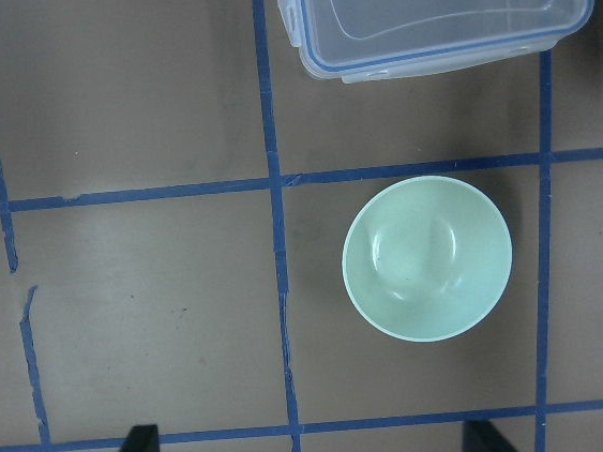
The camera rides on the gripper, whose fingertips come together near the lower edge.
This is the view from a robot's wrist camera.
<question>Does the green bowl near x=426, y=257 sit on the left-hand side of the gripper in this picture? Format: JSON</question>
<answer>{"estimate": false}</answer>
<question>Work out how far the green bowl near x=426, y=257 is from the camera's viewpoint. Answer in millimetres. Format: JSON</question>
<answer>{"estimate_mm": 450}</answer>
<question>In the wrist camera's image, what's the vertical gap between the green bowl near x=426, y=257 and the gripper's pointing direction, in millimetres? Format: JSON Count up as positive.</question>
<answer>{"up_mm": 22}</answer>
